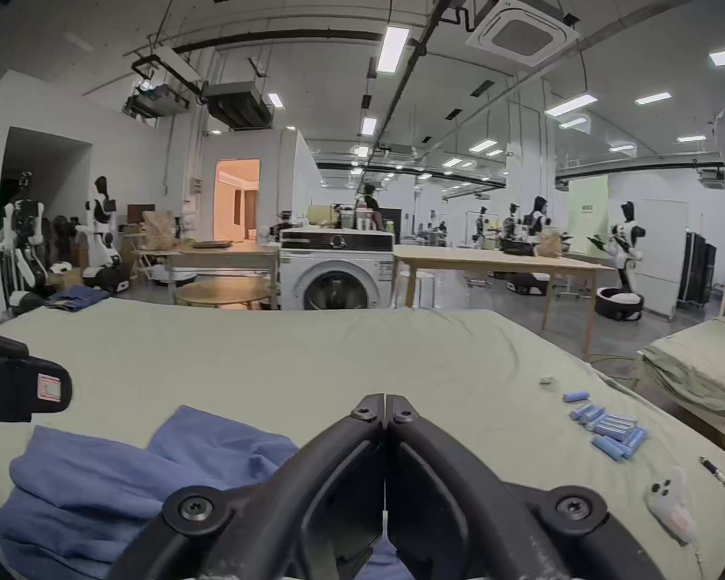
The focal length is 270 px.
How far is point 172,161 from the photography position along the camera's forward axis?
4.71m

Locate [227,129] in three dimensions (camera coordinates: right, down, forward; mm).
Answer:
(-3357, -3824, 5390)

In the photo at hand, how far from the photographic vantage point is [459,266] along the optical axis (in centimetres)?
139.9

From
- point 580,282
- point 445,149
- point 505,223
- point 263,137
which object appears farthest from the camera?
point 445,149

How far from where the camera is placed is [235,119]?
471.7 centimetres

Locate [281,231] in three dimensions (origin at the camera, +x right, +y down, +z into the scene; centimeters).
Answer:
(-41.7, -29.4, 134.3)

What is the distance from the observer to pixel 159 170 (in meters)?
4.60

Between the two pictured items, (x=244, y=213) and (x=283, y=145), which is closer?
(x=283, y=145)

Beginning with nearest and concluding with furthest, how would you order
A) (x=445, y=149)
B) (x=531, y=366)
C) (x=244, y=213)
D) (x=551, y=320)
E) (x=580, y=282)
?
(x=531, y=366) < (x=551, y=320) < (x=580, y=282) < (x=244, y=213) < (x=445, y=149)

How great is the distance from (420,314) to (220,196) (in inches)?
266.25

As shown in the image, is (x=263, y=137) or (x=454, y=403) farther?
(x=263, y=137)

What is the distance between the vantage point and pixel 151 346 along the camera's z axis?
581 mm

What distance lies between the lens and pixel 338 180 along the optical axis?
791.8 cm

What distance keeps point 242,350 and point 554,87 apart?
8405 mm

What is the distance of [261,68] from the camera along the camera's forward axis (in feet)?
17.27

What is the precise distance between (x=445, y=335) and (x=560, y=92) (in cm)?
820.7

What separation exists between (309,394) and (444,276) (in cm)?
486.1

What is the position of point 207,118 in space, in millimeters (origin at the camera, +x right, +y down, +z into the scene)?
(-3843, -4050, 5074)

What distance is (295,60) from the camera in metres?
5.10

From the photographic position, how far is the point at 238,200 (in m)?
6.35

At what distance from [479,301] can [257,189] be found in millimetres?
5688

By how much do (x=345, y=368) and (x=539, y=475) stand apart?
0.43 metres

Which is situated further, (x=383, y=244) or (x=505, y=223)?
(x=505, y=223)
